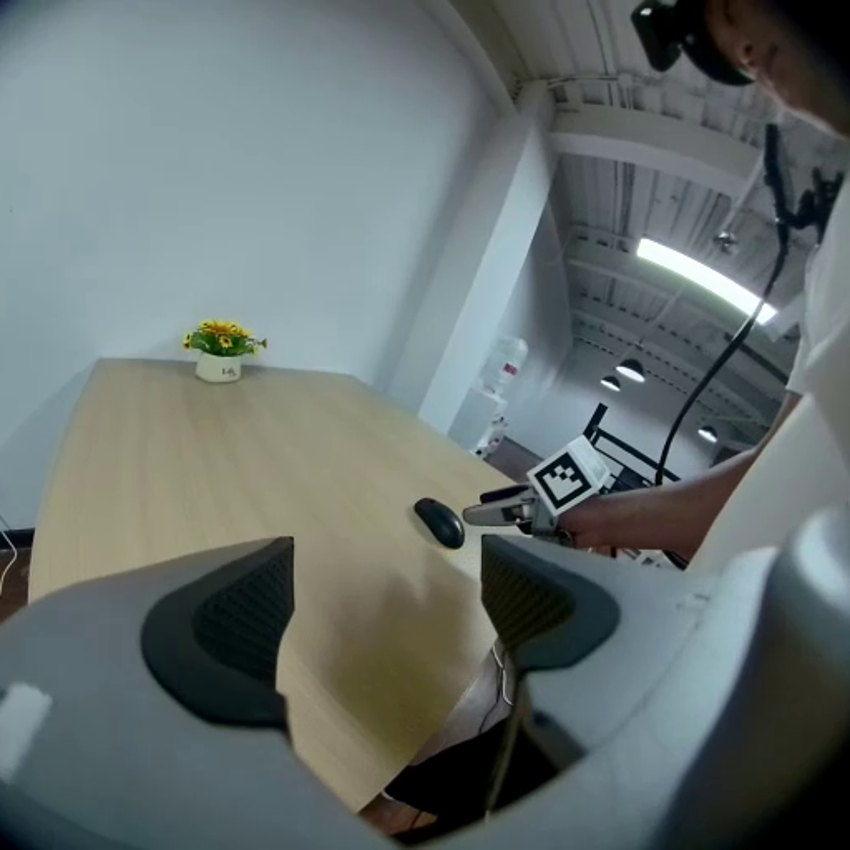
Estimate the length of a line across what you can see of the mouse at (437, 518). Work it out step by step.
Actual span ~ 10.7 cm
Edges: (419, 500), (462, 542)
Apparent span = sqrt((462 - 419)**2 + (542 - 500)**2) = 60 px
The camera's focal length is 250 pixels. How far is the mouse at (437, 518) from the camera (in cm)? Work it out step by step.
Depth = focal length * actual span / apparent span = 250 * 10.7 / 60 = 44.6 cm
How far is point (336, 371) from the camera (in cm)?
111.0
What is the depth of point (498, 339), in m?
1.793
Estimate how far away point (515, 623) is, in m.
0.062
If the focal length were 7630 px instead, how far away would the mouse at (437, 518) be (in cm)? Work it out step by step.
Depth = focal length * actual span / apparent span = 7630 * 10.7 / 60 = 1360.7 cm
